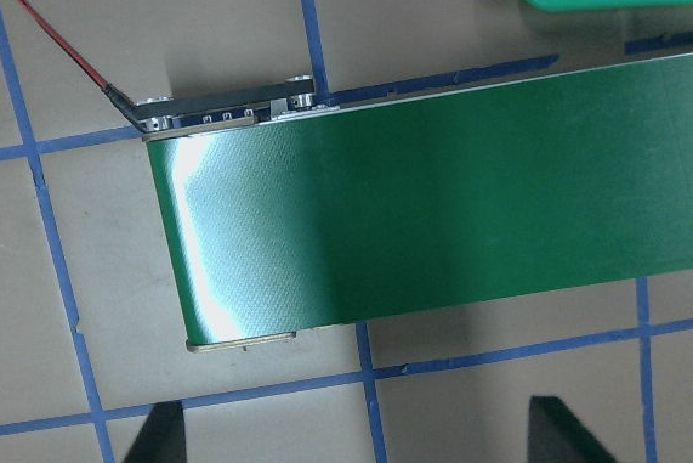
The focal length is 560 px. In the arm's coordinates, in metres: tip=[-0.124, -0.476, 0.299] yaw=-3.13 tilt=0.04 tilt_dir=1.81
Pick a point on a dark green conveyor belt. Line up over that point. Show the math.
Dark green conveyor belt: at (543, 184)
Going straight down, the gripper lands at: (325, 242)
Gap right in the image ≈ 0.150 m
Gap up in the image ≈ 0.037 m
Image right, in the arm's axes = (cos(yaw), sin(yaw)) = (cos(-3.13), sin(-3.13)) = (-1.000, -0.012)
Image up, in the arm's axes = (-sin(yaw), cos(yaw)) = (0.012, -1.000)
Move = gap right * image right + gap up * image up = 0.150 * (-1.000, -0.012) + 0.037 * (0.012, -1.000) = (-0.150, -0.039) m
Target = tip + move = (-0.124, -0.476) + (-0.150, -0.039) = (-0.274, -0.515) m
Length of the move = sqrt((-0.150)^2 + (-0.039)^2) = 0.155 m
Lined up before moving (within 0.02 m)? 0.155 >= 0.02, so no
